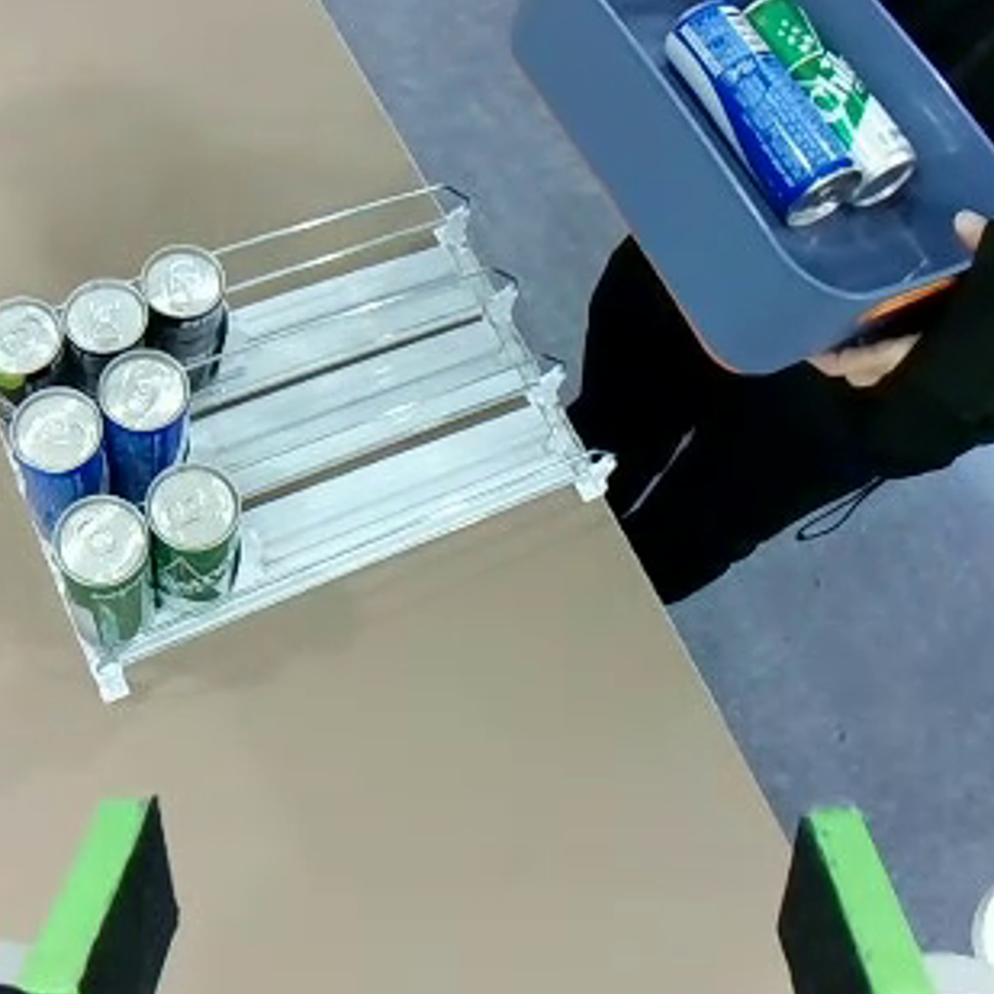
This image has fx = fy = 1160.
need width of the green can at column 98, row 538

roughly 4.7 centimetres

